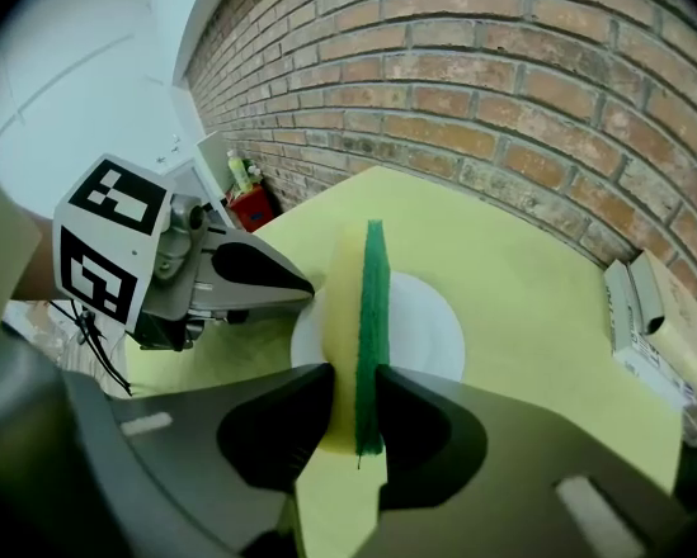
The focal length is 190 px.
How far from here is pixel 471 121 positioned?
22.2 centimetres

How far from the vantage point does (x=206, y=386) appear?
0.521ft

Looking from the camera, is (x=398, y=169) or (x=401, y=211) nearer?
(x=401, y=211)

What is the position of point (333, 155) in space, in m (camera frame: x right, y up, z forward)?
(-0.047, 0.361, 0.502)

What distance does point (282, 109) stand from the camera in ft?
1.65

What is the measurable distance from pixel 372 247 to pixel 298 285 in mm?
85

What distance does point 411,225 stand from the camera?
0.27 meters

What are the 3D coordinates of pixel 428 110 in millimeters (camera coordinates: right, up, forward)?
(140, 301, 259)

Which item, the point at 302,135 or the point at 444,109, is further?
the point at 302,135

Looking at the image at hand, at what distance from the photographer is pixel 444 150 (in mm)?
289

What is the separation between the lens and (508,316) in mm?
169

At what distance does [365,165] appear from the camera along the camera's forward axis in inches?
17.65

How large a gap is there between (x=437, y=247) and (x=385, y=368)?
0.20m

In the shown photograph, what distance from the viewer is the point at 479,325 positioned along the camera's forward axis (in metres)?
0.17

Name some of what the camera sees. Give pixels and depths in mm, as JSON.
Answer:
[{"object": "sponge", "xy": [365, 325], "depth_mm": 106}, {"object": "plate", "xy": [424, 325], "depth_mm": 171}]

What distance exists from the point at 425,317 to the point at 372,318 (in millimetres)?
90

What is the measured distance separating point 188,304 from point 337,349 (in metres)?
0.10

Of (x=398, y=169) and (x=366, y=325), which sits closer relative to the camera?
(x=366, y=325)
